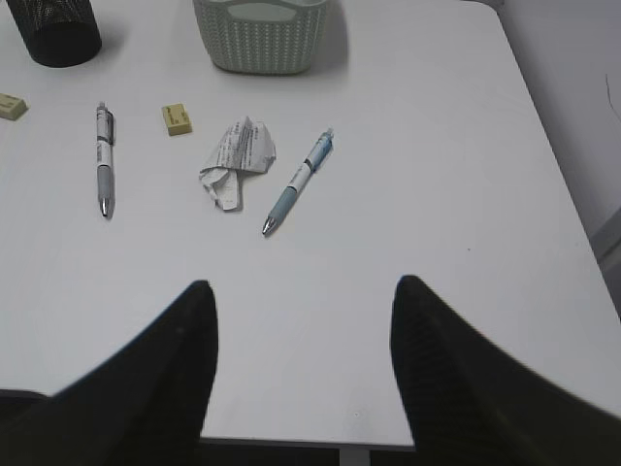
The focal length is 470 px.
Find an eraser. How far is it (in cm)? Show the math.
Location: (176, 116)
Edge pixels: (165, 122), (187, 116)
Apparent size = sqrt((187 - 165)^2 + (122 - 116)^2) = 23 px
Actual size: about 2.2 cm
Distance = focal length * actual size / apparent size = 470 * 2.2 / 23 = 45.0 cm
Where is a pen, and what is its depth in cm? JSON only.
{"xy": [322, 148], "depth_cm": 46.4}
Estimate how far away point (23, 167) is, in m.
0.430
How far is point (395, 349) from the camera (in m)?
0.118
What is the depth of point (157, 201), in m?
0.419
